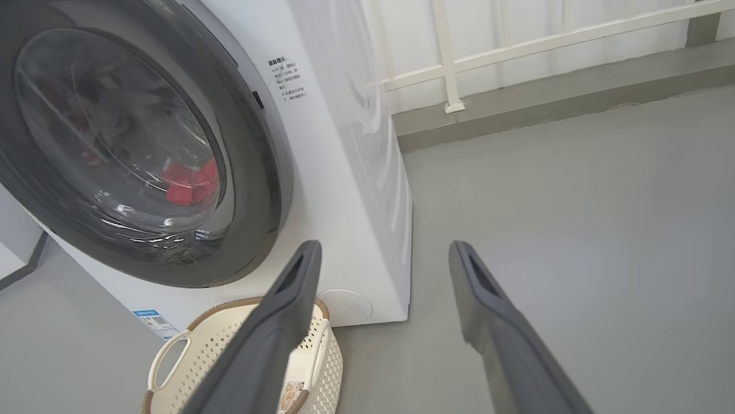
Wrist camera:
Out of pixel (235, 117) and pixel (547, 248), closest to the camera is pixel (235, 117).
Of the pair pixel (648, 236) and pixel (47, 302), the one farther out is pixel (47, 302).
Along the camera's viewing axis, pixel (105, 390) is 71.1 centimetres out.
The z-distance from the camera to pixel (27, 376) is 84.6 centimetres.
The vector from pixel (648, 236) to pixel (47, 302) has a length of 188.6 centimetres.
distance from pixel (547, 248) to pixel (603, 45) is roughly 96.5 centimetres
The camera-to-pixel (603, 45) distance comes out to 115.3 centimetres.
